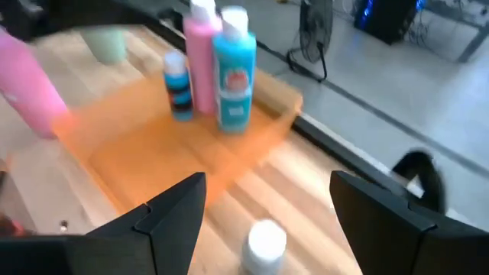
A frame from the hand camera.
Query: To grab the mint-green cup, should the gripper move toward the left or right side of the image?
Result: Left.
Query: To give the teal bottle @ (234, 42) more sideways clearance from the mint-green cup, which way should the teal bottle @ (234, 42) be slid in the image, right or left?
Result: Right.
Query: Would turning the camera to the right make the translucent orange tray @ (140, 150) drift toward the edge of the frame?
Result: Yes.
